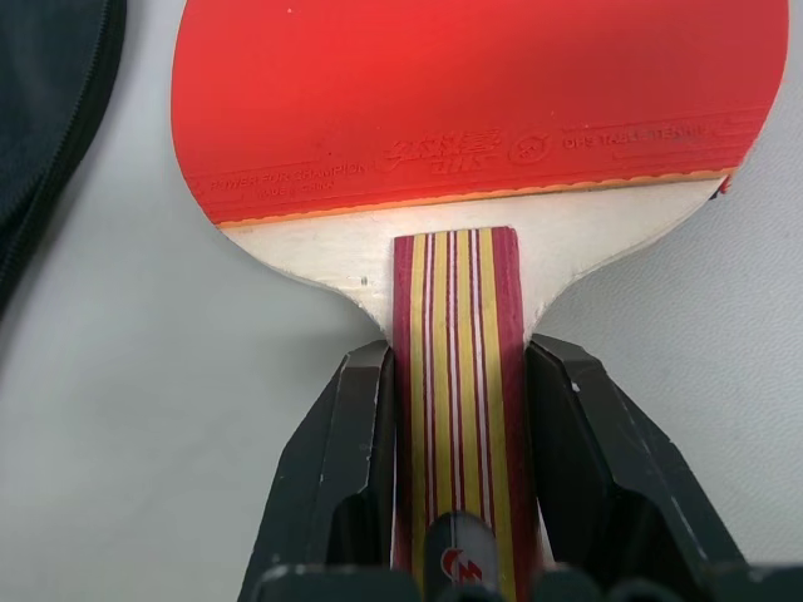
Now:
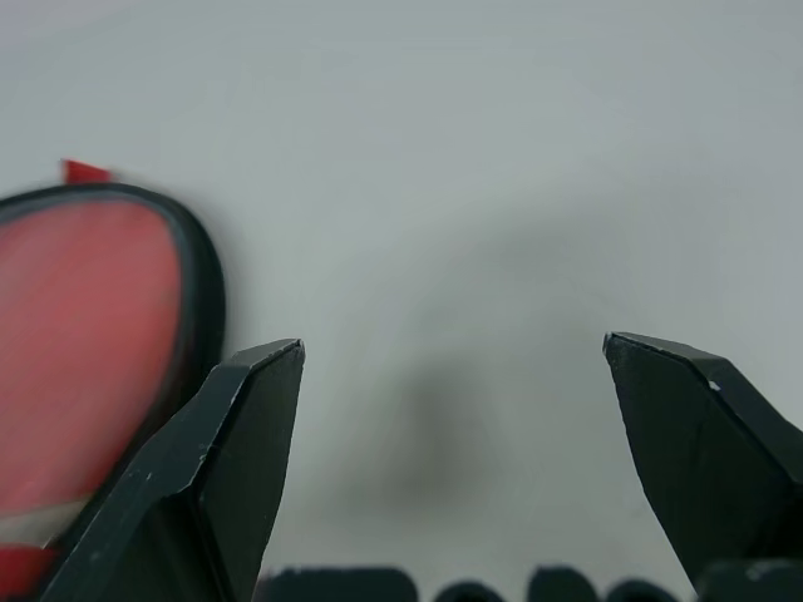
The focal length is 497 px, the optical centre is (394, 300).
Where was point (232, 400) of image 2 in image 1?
on the gripper
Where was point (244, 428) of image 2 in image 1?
on the gripper
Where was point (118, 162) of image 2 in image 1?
out of view
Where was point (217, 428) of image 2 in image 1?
on the gripper
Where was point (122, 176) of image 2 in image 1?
out of view
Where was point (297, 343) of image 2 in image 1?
on the gripper
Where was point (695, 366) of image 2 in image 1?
on the gripper
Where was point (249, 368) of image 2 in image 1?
on the gripper
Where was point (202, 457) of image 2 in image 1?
on the gripper
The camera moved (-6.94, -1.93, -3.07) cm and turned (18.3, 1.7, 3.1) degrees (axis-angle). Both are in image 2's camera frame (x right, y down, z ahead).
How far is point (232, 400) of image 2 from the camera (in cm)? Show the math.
Same point in image 1: it moves with the camera, so can't triangulate
Depth by eye ≈ 6.9 cm
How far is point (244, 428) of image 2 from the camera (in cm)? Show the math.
Same point in image 1: it moves with the camera, so can't triangulate
Depth by eye ≈ 7.0 cm
